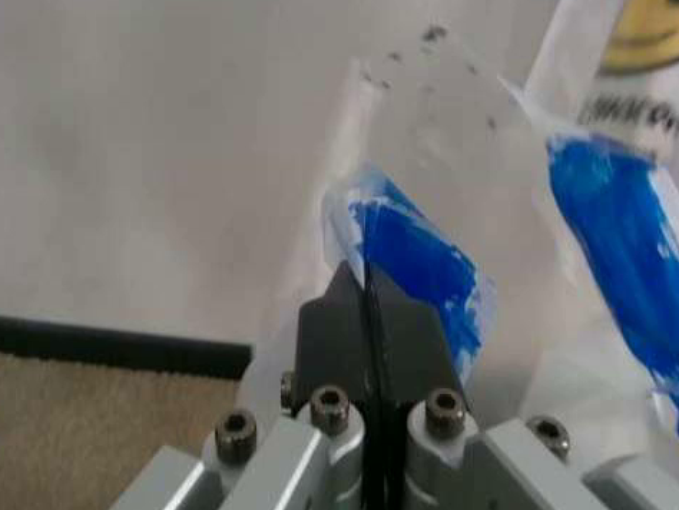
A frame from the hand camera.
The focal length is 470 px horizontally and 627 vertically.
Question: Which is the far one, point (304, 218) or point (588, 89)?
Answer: Point (304, 218).

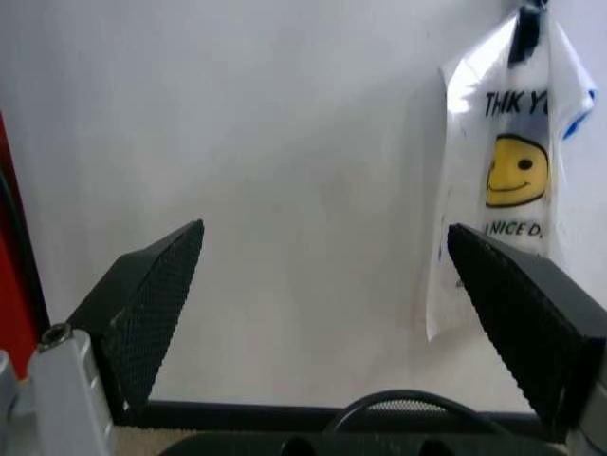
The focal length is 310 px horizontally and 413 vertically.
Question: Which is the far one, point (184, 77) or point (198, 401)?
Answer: Point (198, 401).

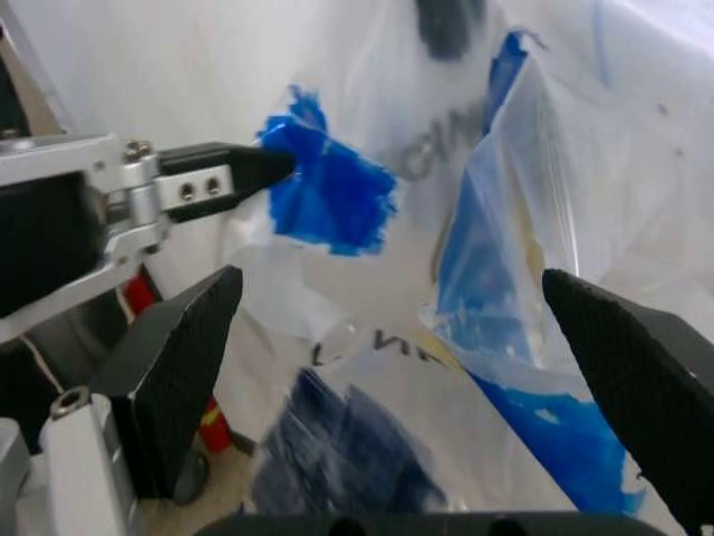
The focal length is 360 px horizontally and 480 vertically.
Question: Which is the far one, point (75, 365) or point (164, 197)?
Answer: Point (75, 365).

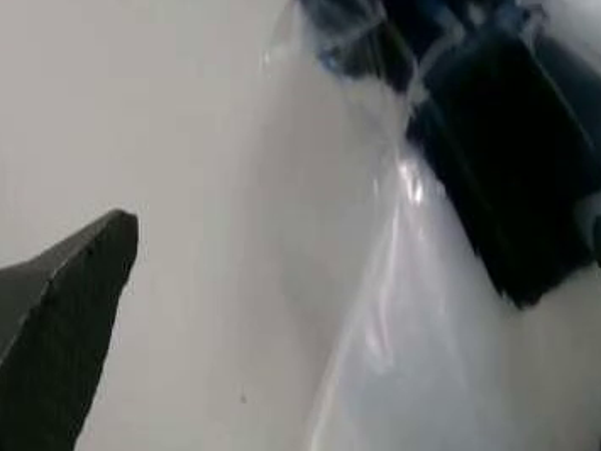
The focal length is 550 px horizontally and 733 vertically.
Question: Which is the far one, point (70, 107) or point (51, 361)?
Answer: Point (70, 107).

